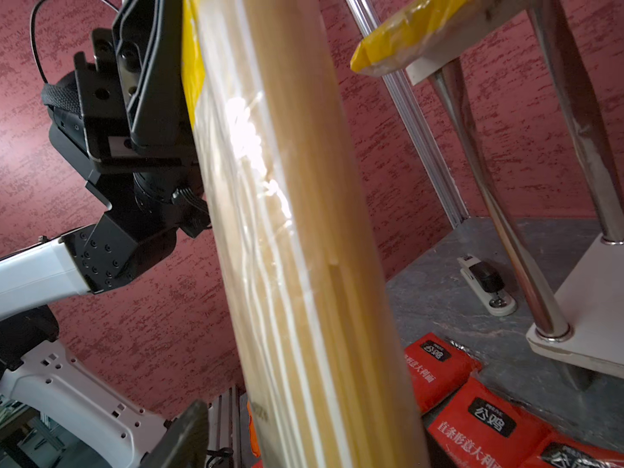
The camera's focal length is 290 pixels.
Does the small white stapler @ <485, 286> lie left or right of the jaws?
The small white stapler @ <485, 286>? right.
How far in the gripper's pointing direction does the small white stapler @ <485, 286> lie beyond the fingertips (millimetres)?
I'd say 298 millimetres.
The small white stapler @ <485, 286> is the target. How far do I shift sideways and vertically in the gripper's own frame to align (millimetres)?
It's 294 millimetres right and 152 millimetres down in the gripper's frame.
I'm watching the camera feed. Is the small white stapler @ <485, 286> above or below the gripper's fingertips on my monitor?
In the 2D image, the small white stapler @ <485, 286> is above the gripper's fingertips.
